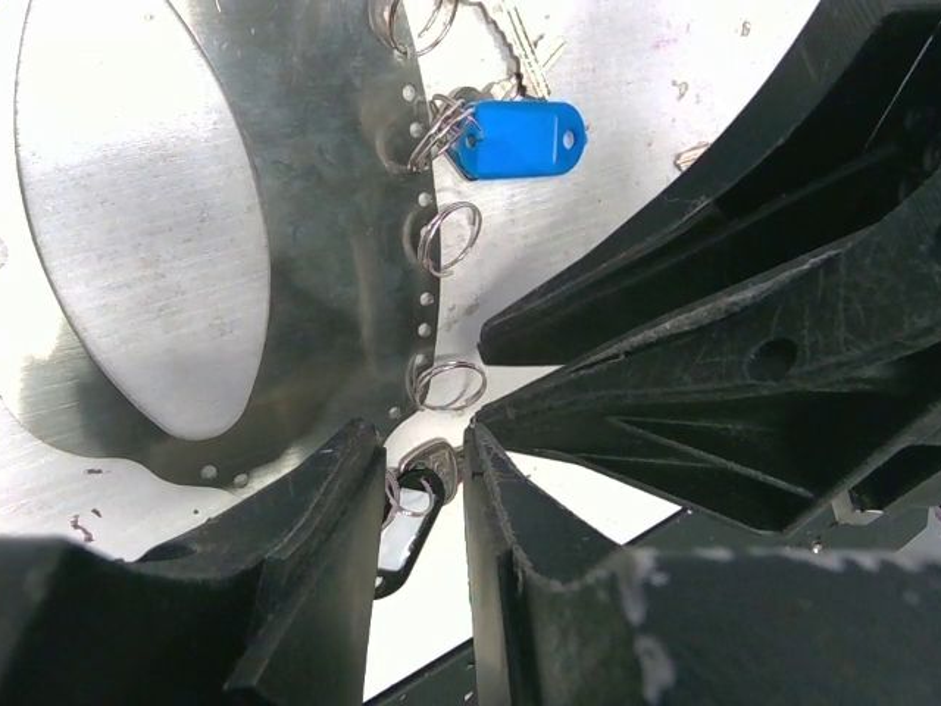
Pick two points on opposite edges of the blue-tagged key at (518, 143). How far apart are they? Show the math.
Real size: about 2.1 cm
Edges: (518, 102), (518, 177)
Size in pixels = 177 - 102 = 75 px
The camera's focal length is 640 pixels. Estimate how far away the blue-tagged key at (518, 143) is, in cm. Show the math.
Depth = focal length * real size / size in pixels = 640 * 2.1 / 75 = 17.9 cm
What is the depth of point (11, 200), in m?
0.137
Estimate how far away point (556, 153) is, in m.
0.197
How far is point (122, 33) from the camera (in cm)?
13.9
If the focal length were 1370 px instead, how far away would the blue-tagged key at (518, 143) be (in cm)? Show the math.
Depth = focal length * real size / size in pixels = 1370 * 2.1 / 75 = 38.4 cm
